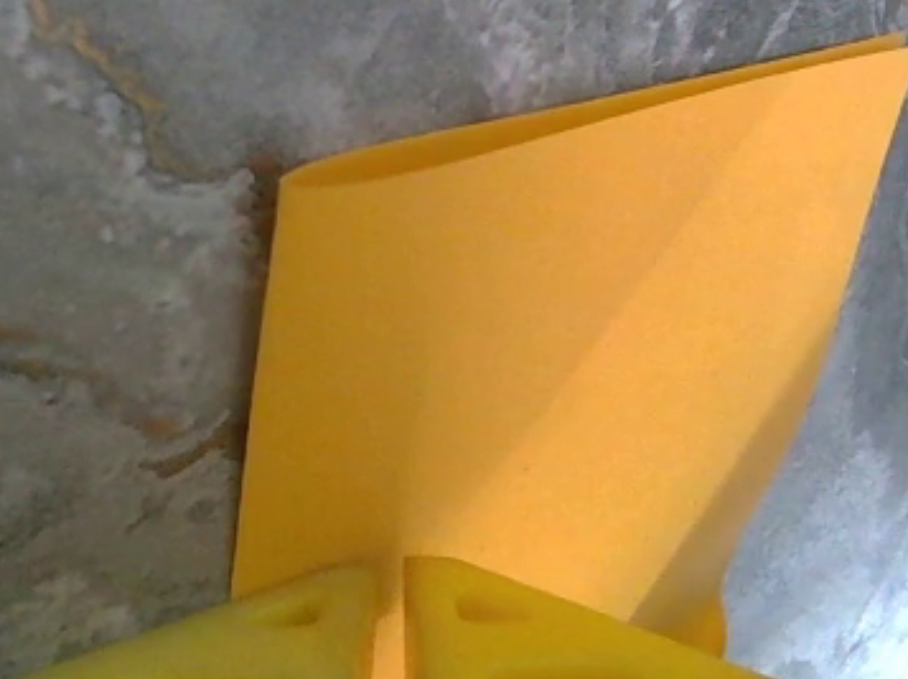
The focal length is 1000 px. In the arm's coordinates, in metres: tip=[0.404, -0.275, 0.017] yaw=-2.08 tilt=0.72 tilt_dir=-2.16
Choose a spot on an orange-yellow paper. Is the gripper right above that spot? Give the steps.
Orange-yellow paper: at (545, 336)
Spot straight below the gripper: (369, 606)
Error right in the picture ≈ 0.020 m
Error up in the picture ≈ 0.022 m
Picture right, in the arm's axes = (cos(yaw), sin(yaw)) = (cos(-2.08), sin(-2.08)) = (-0.487, -0.873)
Picture up, in the arm's axes = (-sin(yaw), cos(yaw)) = (0.873, -0.487)
Move = error right × picture right + error up × picture up = 0.020 × (-0.487, -0.873) + 0.022 × (0.873, -0.487) = (0.009, -0.028) m
New position = tip + move = (0.404, -0.275) + (0.009, -0.028) = (0.413, -0.303) m
Distance to move = √(0.009² + (-0.028)²) = 0.029 m
Lined up (within 0.02 m)? 0.029 ≥ 0.02, so no
